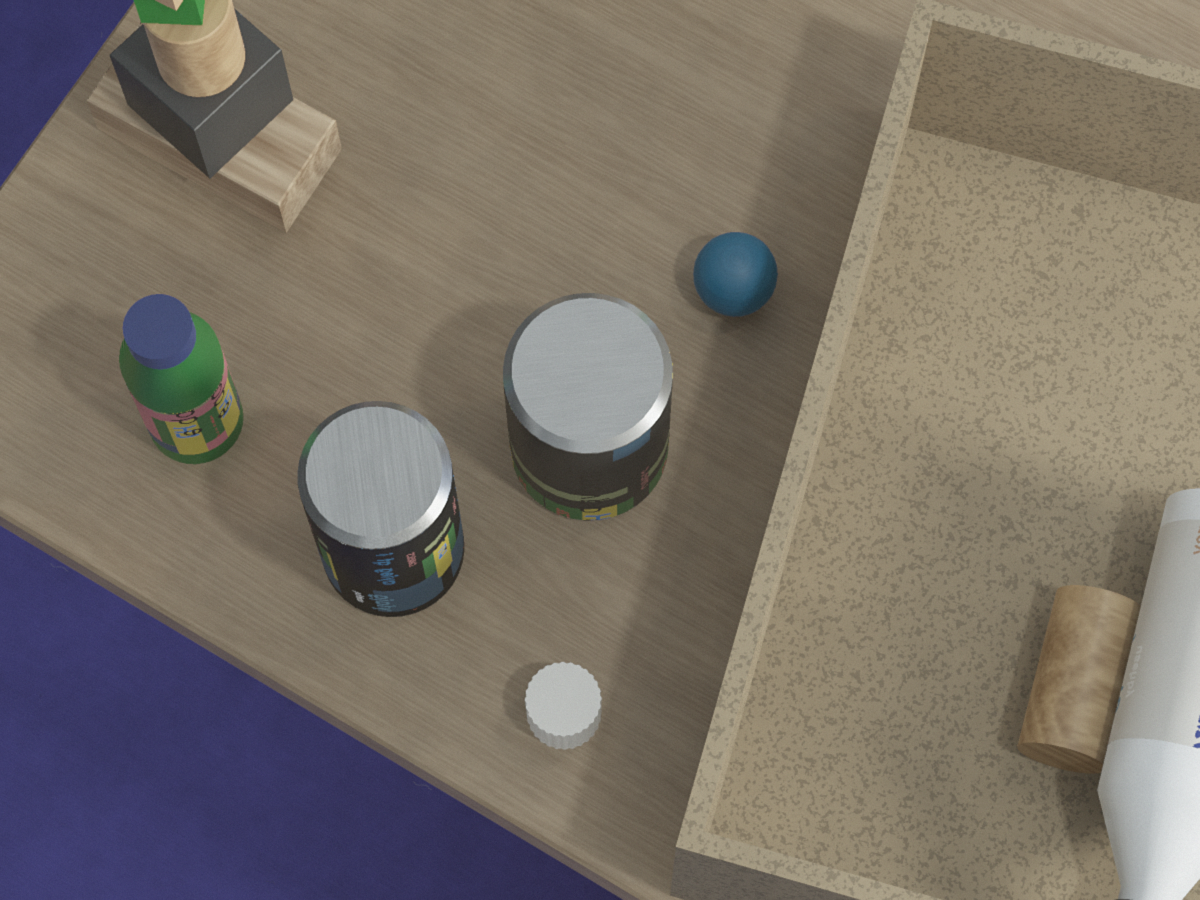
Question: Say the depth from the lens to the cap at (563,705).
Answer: 1.3 m

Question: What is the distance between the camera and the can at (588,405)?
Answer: 1.3 m

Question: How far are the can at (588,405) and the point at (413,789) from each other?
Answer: 0.9 m

